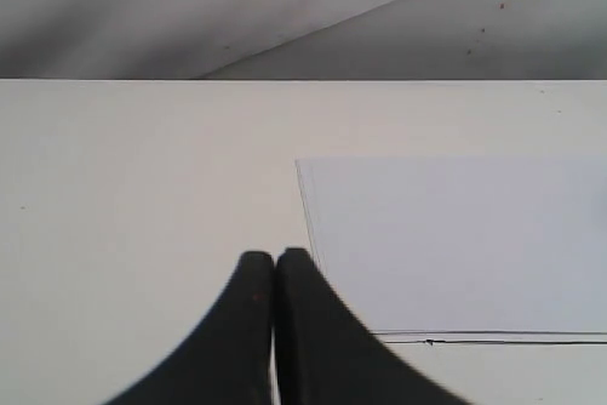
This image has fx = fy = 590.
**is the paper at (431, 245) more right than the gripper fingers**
yes

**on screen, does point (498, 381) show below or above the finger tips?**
below

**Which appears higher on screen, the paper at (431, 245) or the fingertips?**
the paper at (431, 245)

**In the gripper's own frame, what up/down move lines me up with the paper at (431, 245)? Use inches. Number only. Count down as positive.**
5.9

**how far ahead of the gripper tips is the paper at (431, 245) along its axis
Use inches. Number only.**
11.8

